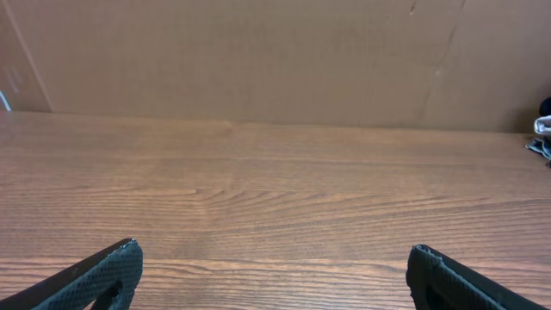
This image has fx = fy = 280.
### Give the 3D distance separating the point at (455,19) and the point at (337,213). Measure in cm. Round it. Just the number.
45

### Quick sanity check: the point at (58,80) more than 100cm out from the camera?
no

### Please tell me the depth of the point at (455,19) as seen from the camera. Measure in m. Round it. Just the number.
0.52

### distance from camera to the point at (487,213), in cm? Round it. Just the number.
39

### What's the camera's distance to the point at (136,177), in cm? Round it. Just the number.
41

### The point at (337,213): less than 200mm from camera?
no

